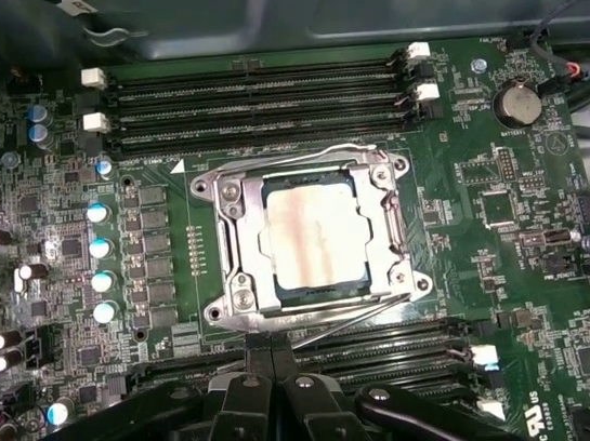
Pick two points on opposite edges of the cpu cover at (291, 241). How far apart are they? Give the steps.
Physical size ~ 8.2 cm
Endpoints: (219, 254), (401, 223)
Size in the image = sqrt((401 - 219)**2 + (254 - 223)**2) = 185 px
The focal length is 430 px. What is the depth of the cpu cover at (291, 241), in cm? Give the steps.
Depth = focal length * physical size / size in the image = 430 * 8.2 / 185 = 19.1 cm
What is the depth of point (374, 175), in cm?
19.4
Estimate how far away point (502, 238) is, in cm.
20.1
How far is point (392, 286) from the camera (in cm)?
18.7
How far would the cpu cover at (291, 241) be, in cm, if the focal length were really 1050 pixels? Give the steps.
Depth = focal length * physical size / size in the image = 1050 * 8.2 / 185 = 46.5 cm
